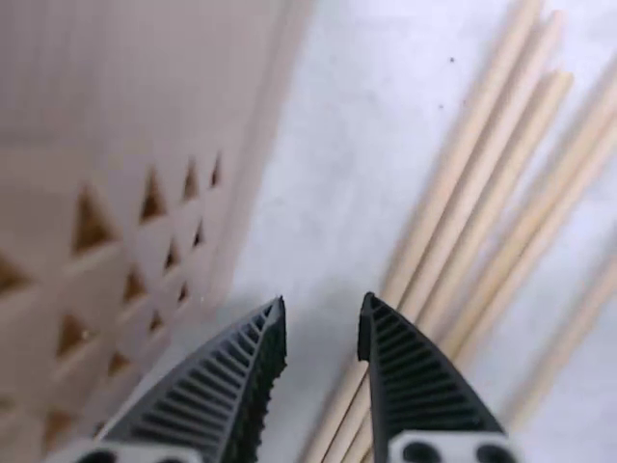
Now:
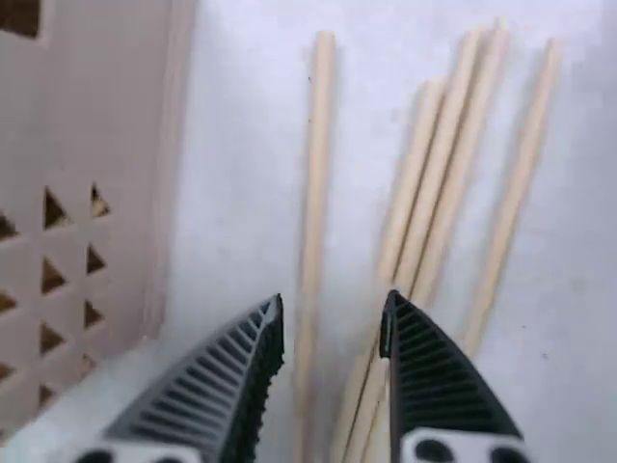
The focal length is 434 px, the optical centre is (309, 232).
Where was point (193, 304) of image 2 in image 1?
[260, 285]
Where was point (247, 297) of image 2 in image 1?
[325, 287]
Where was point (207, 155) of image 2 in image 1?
[310, 123]
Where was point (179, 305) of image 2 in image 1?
[245, 284]
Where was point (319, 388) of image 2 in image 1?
hidden
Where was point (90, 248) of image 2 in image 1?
[199, 227]
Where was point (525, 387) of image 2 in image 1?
[599, 412]
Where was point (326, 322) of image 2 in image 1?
hidden
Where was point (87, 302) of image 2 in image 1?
[182, 287]
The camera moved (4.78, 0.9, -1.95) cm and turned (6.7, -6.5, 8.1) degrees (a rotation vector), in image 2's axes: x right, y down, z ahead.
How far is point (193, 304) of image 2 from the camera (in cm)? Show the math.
Match in image 1: (260, 285)
Lens distortion: small
Without the rotation = (260, 285) rotated by (-6.7, 6.5, -8.1) degrees = (321, 340)
Shift in x = 321 - 193 = 128 px
Pixels from centre = 321 - 309 = 12 px
Depth = (focal length * move right - pixels from centre * move ahead) / shift = (434 * 4.78 - 12 * (-1.95)) / 128 = (2074.52 - (-23.4)) / 128 = 2097.92 / 128 = 16.4 cm
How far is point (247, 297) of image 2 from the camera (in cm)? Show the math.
Match in image 1: (325, 287)
Lens distortion: small
Without the rotation = (325, 287) rotated by (-6.7, 6.5, -8.1) degrees = (387, 334)
Shift in x = 387 - 247 = 140 px
Pixels from centre = 387 - 309 = 78 px
Depth = (focal length * move right - pixels from centre * move ahead) / shift = (434 * 4.78 - 78 * (-1.95)) / 140 = (2074.52 - (-152.1)) / 140 = 2226.62 / 140 = 15.9 cm
